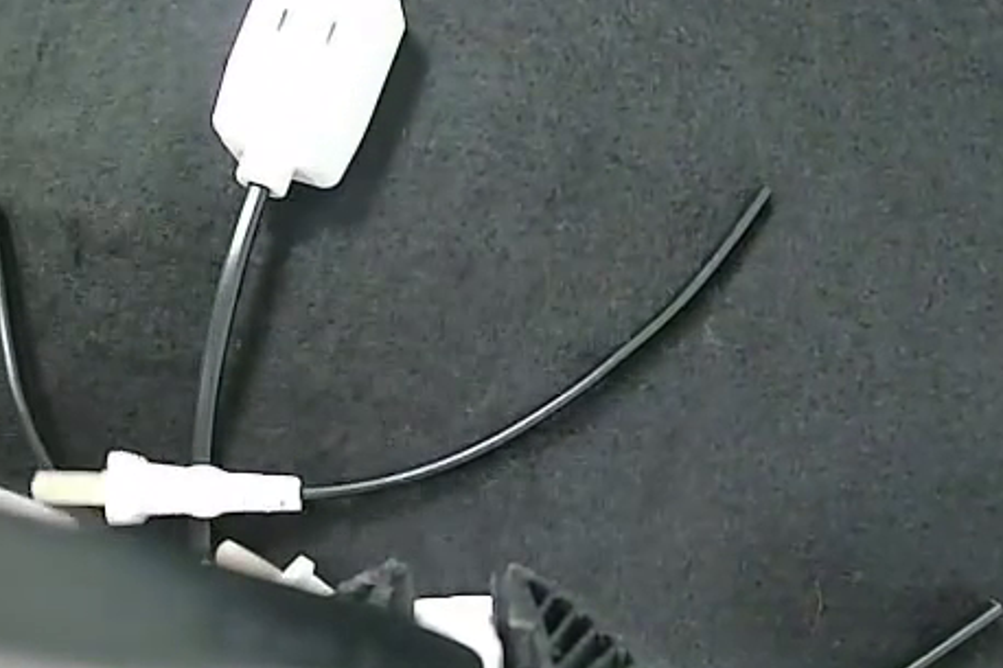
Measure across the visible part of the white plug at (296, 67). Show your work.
True size: about 3.4 cm
Edges: (234, 43), (377, 100)
Apparent size = sqrt((377 - 234)^2 + (100 - 43)^2) = 154 px
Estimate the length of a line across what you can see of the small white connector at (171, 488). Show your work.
True size: about 5.5 cm
Edges: (31, 488), (301, 488)
Apparent size = 301 - 31 = 270 px
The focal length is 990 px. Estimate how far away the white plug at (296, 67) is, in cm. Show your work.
Distance = focal length * true size / apparent size = 990 * 3.4 / 154 = 21.9 cm
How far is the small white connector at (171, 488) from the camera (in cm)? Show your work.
Distance = focal length * true size / apparent size = 990 * 5.5 / 270 = 20.2 cm
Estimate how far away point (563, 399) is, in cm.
22.1
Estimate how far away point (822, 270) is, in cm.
22.5
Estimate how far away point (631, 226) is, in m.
0.230
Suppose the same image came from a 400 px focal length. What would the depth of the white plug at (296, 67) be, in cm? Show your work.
Distance = focal length * true size / apparent size = 400 * 3.4 / 154 = 8.8 cm
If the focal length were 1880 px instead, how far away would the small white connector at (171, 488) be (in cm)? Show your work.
Distance = focal length * true size / apparent size = 1880 * 5.5 / 270 = 38.3 cm
